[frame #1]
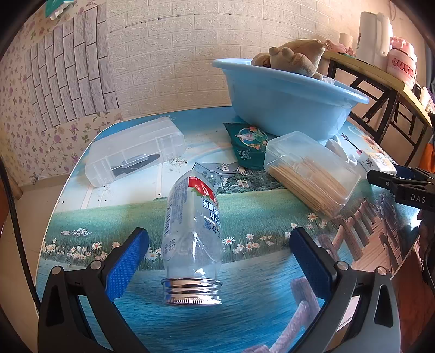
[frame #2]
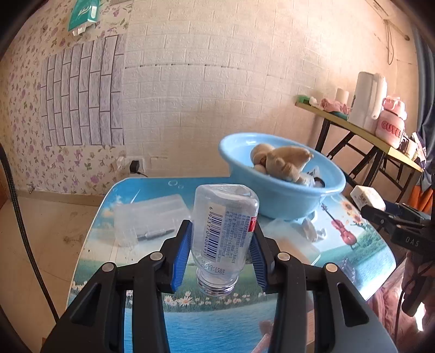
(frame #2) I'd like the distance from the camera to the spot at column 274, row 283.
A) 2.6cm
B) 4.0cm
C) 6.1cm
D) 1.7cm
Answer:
C
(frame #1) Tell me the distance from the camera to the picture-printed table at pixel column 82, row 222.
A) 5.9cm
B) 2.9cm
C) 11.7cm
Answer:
C
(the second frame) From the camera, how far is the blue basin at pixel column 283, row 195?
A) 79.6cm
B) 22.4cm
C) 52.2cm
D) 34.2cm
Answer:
B
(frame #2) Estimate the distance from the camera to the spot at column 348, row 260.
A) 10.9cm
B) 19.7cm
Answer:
B
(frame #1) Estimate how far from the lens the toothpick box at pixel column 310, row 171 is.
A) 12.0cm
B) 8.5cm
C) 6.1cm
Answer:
A
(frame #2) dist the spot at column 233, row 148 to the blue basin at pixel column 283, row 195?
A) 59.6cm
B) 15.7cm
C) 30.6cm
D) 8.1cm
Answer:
B
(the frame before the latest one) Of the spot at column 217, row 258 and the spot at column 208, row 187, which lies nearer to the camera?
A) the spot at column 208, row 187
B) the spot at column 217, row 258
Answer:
B
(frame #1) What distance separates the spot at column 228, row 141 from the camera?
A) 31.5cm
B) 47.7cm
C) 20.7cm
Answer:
C
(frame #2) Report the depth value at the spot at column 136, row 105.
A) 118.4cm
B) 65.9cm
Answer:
B
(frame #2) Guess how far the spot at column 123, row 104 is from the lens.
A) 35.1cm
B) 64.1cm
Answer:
B
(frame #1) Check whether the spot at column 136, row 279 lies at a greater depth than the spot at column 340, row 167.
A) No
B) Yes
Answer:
A
